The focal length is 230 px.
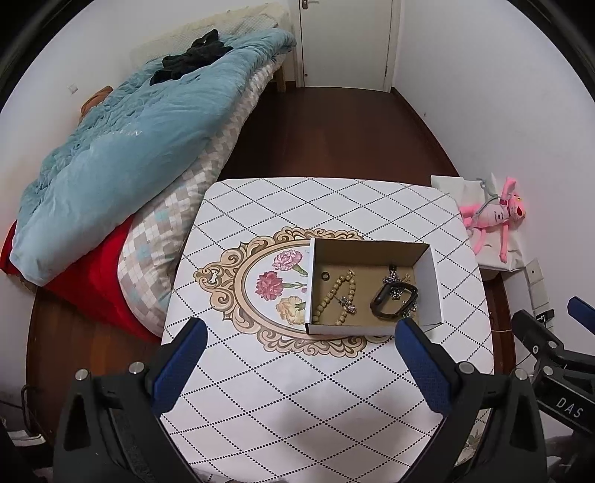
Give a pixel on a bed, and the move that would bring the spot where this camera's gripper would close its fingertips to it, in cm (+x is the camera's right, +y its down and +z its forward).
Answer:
(123, 149), offset (-36.3, -24.8, 19.7)

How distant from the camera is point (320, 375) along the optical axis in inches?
11.10

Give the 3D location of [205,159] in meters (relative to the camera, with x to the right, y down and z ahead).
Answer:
(-0.247, -0.242, 0.524)

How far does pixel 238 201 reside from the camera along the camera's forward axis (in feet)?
1.461

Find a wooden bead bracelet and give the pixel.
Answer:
[337, 295]

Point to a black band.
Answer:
(392, 301)

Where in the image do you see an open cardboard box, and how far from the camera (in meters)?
(433, 286), 0.274 meters

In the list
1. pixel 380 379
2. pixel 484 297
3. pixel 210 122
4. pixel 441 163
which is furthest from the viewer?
pixel 441 163

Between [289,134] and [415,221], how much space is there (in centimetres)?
118.9

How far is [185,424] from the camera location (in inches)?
9.38

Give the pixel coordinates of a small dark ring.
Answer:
(325, 276)

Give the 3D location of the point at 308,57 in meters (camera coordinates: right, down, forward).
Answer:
(0.079, -1.763, 1.500)

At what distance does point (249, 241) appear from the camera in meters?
0.395

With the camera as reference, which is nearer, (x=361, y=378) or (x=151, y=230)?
(x=361, y=378)

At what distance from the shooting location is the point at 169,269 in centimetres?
41.0

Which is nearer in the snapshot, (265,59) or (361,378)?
(361,378)

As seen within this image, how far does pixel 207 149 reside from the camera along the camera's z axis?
0.540 meters

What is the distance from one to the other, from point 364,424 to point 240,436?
0.174 meters

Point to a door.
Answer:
[346,41]

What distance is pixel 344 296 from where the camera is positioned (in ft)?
1.100

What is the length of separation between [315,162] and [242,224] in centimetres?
88.6

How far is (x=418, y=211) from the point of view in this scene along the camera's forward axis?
0.414m

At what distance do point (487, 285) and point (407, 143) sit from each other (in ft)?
3.354
